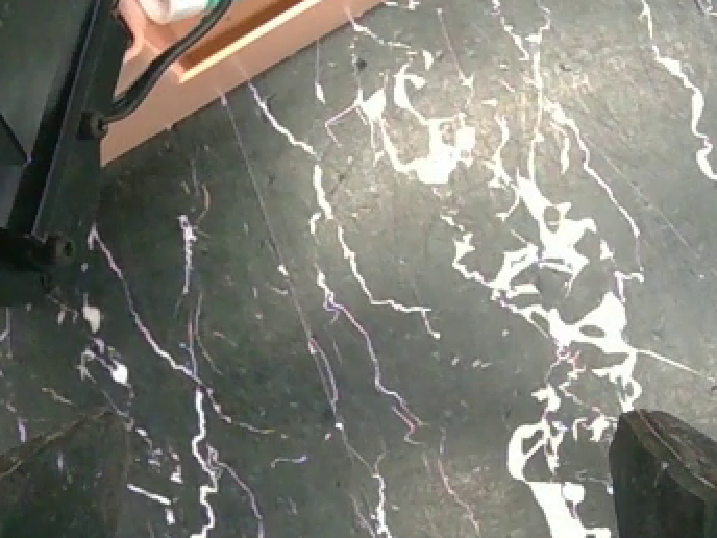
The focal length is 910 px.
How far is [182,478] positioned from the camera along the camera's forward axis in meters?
0.327

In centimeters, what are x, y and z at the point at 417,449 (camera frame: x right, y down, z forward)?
(2.2, 6.6, 32.5)

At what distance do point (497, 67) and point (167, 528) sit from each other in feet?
0.665

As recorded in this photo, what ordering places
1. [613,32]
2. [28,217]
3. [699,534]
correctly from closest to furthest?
1. [699,534]
2. [28,217]
3. [613,32]

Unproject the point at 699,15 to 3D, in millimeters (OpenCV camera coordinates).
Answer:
(121, -90, 318)

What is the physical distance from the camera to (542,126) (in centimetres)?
32.1

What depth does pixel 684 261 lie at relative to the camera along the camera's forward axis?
320 millimetres

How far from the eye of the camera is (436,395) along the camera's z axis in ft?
1.063

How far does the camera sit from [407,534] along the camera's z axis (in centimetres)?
32.5

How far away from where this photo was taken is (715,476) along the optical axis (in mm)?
107

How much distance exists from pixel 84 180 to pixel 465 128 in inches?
6.75

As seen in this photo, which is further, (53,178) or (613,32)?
(613,32)

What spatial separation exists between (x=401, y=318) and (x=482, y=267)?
34mm

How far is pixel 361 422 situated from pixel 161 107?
12.8 centimetres

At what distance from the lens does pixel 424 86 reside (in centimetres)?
32.1

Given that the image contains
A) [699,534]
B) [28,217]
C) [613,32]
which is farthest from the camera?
[613,32]

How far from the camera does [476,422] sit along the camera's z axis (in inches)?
12.75

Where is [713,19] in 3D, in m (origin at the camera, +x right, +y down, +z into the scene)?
(0.126, -0.088, 0.318)

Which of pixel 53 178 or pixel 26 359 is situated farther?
pixel 26 359

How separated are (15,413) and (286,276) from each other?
0.109 meters

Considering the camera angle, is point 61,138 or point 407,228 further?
point 407,228

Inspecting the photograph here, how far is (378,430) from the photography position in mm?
325

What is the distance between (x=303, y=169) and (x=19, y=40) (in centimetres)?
18.7
